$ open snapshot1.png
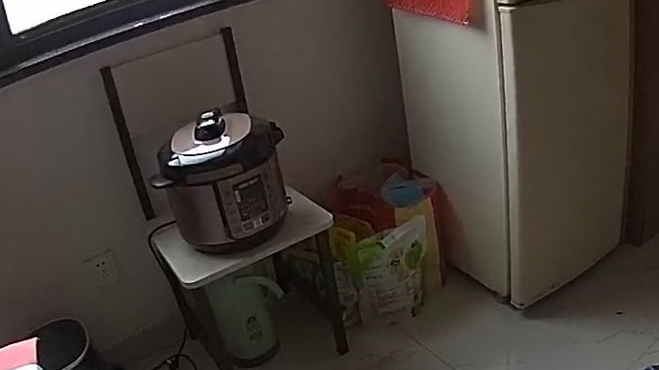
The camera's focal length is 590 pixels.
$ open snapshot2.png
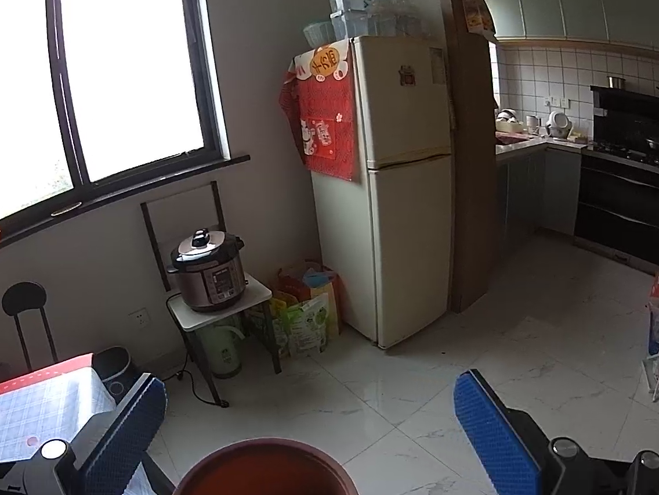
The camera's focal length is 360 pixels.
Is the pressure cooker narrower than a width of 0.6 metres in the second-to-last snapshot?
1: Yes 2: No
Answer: 1: Yes
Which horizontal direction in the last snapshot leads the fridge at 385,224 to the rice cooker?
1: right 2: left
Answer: 2: left
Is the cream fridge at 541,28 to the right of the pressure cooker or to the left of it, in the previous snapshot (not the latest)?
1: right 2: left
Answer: 1: right
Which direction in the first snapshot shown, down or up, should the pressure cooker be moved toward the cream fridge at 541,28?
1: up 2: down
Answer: 1: up
